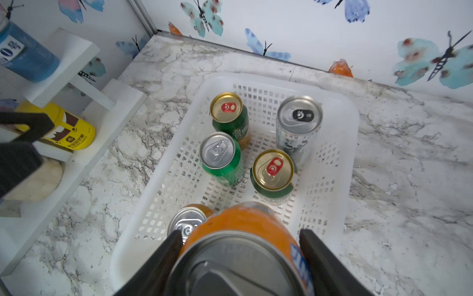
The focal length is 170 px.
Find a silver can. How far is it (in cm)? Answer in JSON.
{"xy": [299, 111], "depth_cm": 20.7}
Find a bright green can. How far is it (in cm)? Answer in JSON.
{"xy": [219, 151], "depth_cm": 24.0}
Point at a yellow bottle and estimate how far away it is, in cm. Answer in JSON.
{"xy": [73, 134], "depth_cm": 36.8}
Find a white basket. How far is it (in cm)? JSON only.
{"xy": [179, 185], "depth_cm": 29.1}
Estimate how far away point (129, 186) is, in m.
0.374
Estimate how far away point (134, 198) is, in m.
0.360
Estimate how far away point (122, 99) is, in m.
0.459
